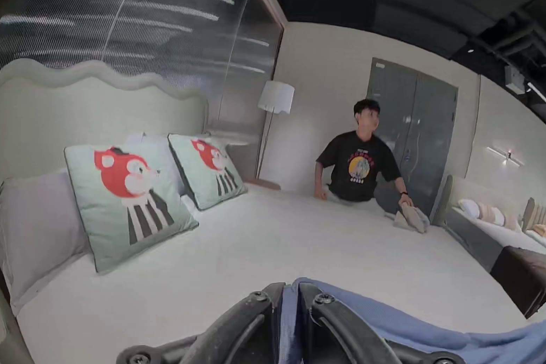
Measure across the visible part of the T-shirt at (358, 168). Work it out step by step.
Physical span ≈ 51.2 cm
Edges: (334, 137), (374, 188)
Apparent span = √((374 - 334)² + (188 - 137)²) = 65 px
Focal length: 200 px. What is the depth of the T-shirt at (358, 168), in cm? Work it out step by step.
Depth = focal length × physical span / apparent span = 200 × 51.2 / 65 = 157.5 cm
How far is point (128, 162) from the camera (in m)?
0.491
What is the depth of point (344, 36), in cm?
222.2
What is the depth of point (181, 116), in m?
1.102
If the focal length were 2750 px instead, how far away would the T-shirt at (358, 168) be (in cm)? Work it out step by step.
Depth = focal length × physical span / apparent span = 2750 × 51.2 / 65 = 2166.2 cm
